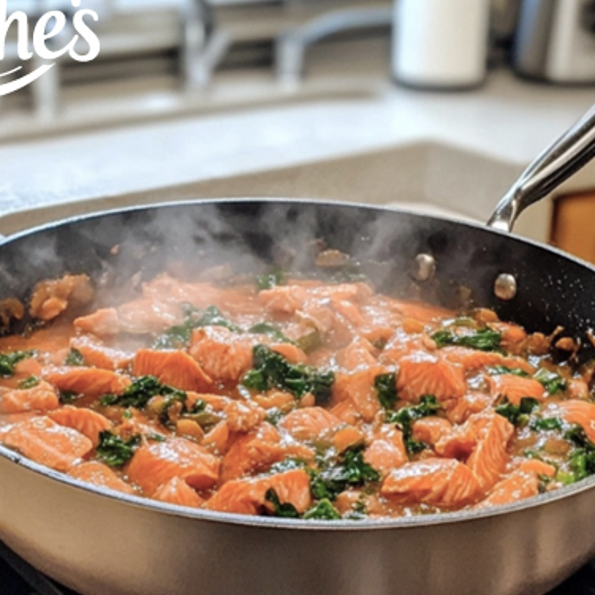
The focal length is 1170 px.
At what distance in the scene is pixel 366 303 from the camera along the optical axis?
4.14 ft

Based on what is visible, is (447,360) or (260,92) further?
(260,92)

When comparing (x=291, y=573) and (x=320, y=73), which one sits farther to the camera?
(x=320, y=73)

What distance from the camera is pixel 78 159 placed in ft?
6.62

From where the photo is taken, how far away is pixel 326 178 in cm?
201

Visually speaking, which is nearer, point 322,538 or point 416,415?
point 322,538

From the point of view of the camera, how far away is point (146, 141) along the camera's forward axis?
7.05 ft

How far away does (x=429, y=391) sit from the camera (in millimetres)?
1052

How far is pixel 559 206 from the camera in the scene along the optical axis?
202cm

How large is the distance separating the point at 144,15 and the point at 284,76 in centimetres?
33

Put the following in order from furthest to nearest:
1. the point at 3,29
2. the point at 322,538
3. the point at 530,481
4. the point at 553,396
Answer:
the point at 3,29
the point at 553,396
the point at 530,481
the point at 322,538

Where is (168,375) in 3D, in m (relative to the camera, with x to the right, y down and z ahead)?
(-0.12, 0.07, 1.06)

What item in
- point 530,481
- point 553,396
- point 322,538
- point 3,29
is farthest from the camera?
point 3,29

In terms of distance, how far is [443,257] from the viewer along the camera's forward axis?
1231 mm

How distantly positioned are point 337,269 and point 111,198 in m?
0.49

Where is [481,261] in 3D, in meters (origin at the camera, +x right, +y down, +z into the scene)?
(0.19, -0.04, 1.21)

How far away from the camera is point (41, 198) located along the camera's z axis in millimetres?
1635

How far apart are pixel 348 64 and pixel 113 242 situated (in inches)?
66.8

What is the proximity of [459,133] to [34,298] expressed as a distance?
117cm

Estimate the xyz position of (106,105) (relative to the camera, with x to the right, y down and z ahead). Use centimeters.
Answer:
(-39, -40, 242)

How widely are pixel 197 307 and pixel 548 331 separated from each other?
36 cm

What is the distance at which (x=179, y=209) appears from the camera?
1191mm

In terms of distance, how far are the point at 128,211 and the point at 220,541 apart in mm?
568
